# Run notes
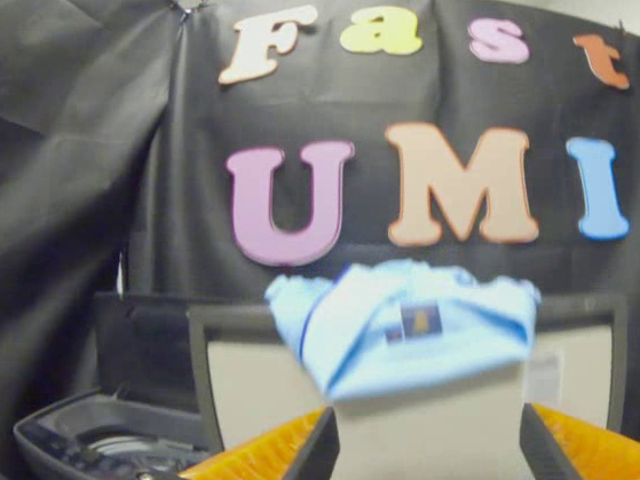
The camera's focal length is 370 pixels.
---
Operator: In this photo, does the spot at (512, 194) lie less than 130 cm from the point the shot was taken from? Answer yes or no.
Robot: Yes
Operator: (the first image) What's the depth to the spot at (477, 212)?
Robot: 73.7 cm
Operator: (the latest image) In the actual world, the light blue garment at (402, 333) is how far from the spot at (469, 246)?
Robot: 56.3 cm
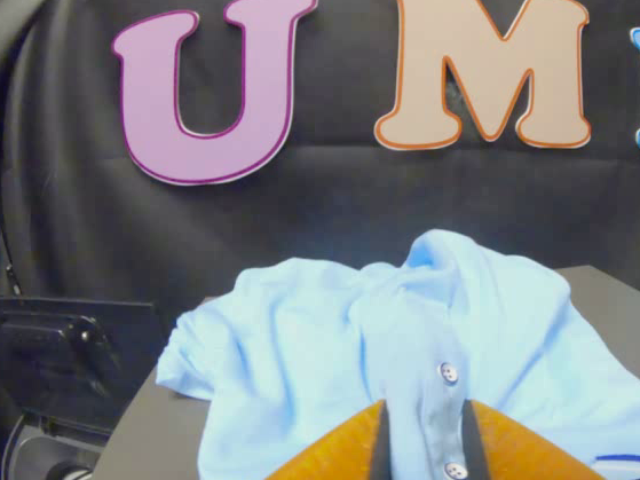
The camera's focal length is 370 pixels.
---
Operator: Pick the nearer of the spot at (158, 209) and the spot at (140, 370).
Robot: The spot at (140, 370)
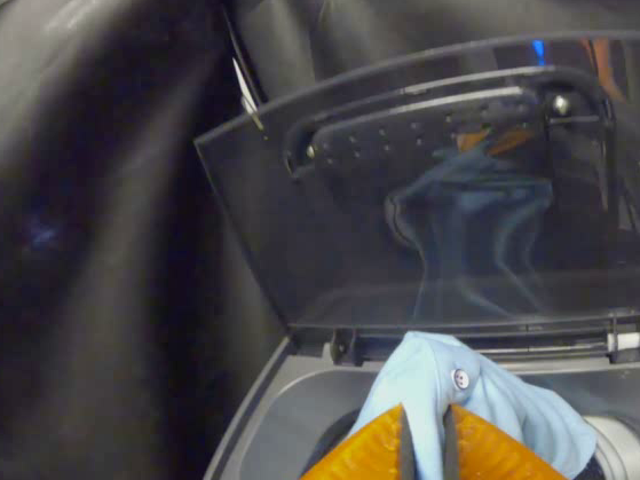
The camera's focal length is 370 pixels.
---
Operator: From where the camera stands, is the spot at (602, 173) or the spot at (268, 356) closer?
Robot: The spot at (602, 173)
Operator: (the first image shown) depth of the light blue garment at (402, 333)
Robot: 23.7 cm
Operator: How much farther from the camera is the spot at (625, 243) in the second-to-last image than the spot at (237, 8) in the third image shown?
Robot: 11.8 cm
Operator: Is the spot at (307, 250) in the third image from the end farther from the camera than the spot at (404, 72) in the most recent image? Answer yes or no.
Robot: Yes
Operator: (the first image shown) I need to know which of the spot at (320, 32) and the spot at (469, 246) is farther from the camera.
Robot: The spot at (320, 32)
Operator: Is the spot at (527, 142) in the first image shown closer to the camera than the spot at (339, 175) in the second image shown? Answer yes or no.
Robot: No
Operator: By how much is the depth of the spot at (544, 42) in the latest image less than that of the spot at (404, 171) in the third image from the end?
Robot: 62.9 cm
